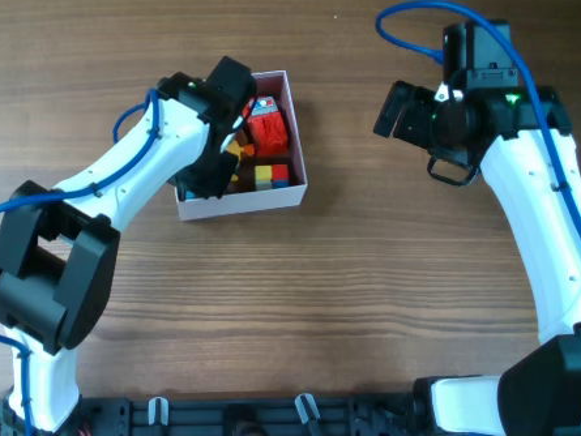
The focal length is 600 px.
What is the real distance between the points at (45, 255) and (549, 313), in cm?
40.5
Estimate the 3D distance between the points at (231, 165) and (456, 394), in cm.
38.0
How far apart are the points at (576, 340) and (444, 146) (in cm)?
29.8
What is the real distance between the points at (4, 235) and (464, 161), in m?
0.52
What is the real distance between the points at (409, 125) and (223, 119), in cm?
23.3
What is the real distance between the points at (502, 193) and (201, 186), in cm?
37.7
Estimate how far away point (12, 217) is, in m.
0.47
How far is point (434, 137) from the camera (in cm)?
66.5
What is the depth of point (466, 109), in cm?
53.1
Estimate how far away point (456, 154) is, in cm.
70.1
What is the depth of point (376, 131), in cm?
72.9
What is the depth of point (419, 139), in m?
0.70
